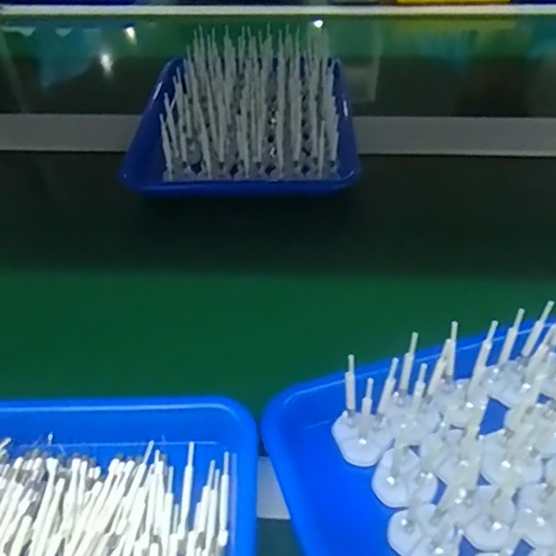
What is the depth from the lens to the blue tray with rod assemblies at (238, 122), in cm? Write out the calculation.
Edges: (119, 168), (359, 168)
Physical size across the view ≈ 28.9 cm
Size in pixels = 359 - 119 = 240 px
Focal length ≈ 570 px
Depth = focal length · physical size / size in pixels = 570 · 28.9 / 240 = 68.6 cm
